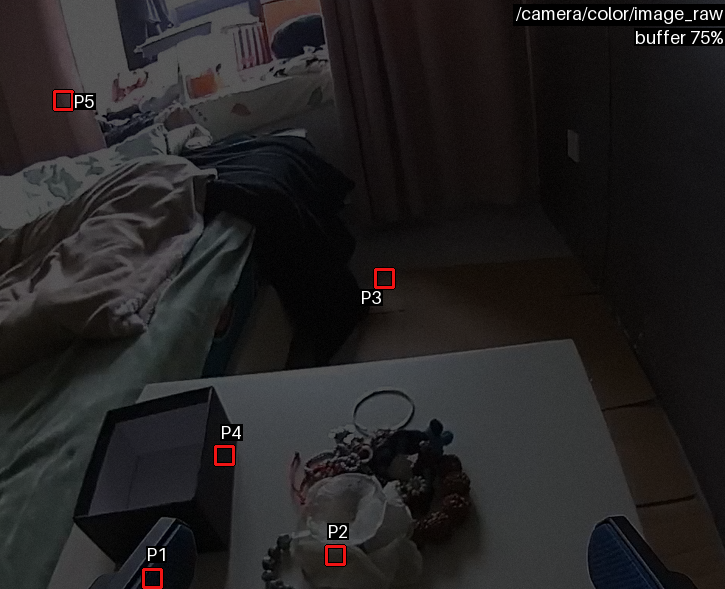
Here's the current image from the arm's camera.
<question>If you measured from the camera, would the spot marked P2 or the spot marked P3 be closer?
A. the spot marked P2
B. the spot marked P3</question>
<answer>A</answer>
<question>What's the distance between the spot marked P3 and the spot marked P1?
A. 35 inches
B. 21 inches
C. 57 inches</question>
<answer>C</answer>
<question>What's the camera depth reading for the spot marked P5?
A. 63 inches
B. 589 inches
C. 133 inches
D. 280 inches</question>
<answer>A</answer>
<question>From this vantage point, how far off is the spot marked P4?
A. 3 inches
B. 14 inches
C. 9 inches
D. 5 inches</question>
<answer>B</answer>
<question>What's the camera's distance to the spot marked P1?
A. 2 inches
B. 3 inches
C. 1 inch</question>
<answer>B</answer>
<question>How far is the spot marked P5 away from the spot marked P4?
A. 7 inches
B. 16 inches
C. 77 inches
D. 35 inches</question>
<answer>C</answer>
